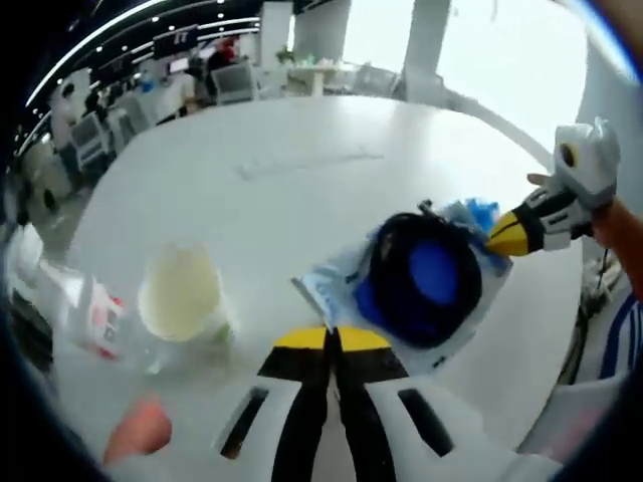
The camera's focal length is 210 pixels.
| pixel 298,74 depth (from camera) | 265 centimeters |
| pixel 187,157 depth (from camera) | 39 centimeters |
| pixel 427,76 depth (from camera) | 107 centimeters |
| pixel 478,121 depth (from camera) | 130 centimeters |
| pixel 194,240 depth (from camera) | 24 centimeters |
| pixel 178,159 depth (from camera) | 38 centimeters |
